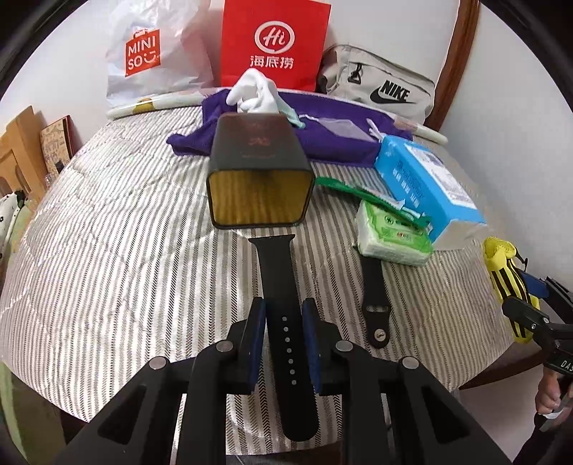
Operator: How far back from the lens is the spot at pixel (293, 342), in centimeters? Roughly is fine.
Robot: Approximately 11 cm
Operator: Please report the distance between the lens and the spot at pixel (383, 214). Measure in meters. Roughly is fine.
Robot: Approximately 0.19 m
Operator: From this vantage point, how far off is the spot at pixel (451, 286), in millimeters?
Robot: Approximately 189 mm
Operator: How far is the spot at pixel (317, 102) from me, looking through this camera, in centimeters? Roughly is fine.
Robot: Approximately 37 cm
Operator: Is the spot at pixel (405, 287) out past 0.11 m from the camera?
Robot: Yep
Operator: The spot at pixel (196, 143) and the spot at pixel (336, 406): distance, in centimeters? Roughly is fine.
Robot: Approximately 30 cm
